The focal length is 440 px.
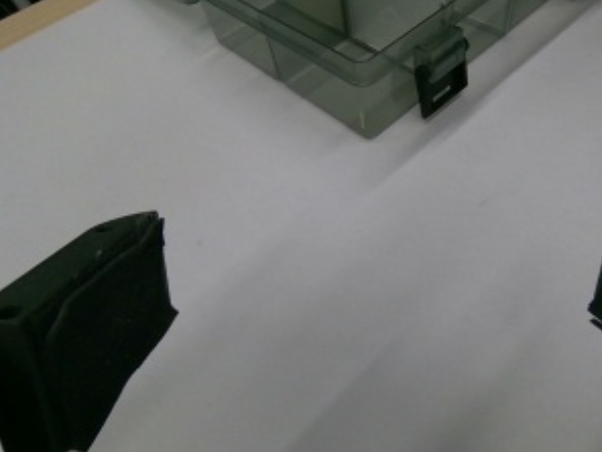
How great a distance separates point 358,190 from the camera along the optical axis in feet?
0.585

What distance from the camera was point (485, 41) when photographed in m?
0.203

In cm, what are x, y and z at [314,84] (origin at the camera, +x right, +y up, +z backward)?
(0.6, 6.3, -19.8)

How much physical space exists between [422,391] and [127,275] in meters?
0.093

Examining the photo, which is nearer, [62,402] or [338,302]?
[62,402]

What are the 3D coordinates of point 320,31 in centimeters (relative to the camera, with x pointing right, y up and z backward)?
(1.0, 9.7, -22.0)

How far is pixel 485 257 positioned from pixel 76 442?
12.9 centimetres

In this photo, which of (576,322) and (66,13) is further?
(66,13)

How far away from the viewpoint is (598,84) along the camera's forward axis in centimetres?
18.3

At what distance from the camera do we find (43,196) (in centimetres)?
21.7

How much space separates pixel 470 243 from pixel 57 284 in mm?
129

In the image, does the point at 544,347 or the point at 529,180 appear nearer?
the point at 544,347

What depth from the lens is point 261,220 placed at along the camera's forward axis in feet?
0.594

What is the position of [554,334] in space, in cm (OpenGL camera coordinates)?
(7.9, -3.4, -13.0)

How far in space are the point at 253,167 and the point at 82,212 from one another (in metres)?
0.078

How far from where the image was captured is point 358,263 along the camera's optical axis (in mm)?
160

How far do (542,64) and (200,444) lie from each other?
0.212 m

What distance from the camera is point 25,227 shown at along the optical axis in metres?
0.208

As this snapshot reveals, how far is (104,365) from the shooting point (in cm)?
7.6

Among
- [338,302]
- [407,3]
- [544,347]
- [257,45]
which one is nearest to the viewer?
[544,347]

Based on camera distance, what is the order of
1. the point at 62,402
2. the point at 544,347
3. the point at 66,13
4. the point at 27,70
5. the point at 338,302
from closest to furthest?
1. the point at 62,402
2. the point at 544,347
3. the point at 338,302
4. the point at 27,70
5. the point at 66,13

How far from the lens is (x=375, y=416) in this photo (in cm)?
13.0
